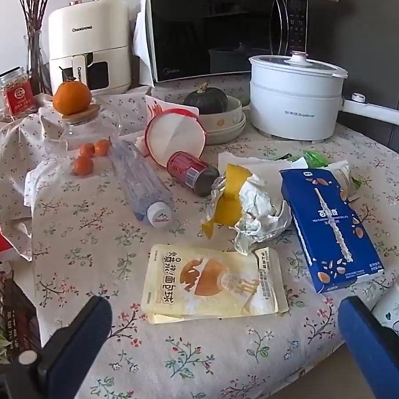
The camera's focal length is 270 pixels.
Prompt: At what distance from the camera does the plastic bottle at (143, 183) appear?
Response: That's 374 millimeters.

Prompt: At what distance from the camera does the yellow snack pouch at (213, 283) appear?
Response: That's 272 millimeters.

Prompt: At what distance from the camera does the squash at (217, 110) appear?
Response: That's 548 millimeters.

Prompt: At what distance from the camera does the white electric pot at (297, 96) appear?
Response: That's 503 millimeters.

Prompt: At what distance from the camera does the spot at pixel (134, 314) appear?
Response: That's 266 millimeters.

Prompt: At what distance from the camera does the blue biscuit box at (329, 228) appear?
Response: That's 298 millimeters.

